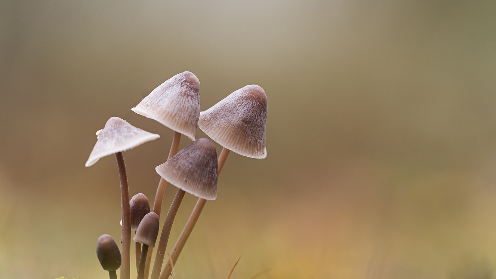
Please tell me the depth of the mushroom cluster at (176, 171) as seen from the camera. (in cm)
12.3 centimetres.
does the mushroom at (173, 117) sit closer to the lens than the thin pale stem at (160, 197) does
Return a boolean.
True
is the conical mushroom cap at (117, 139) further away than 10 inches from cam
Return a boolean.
False
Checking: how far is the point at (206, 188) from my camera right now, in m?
0.124 metres.
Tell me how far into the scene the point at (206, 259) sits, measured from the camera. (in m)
0.180 metres.
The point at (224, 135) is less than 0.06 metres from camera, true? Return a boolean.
False
